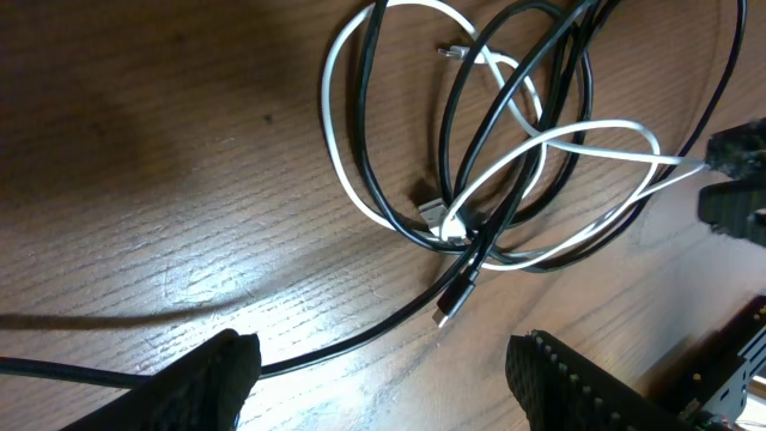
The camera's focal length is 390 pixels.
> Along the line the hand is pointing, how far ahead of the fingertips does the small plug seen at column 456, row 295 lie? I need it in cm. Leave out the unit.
7.8
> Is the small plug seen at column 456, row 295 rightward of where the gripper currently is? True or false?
True
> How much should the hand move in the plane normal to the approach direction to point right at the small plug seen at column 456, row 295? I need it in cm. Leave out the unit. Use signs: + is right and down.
3.4, 4.2
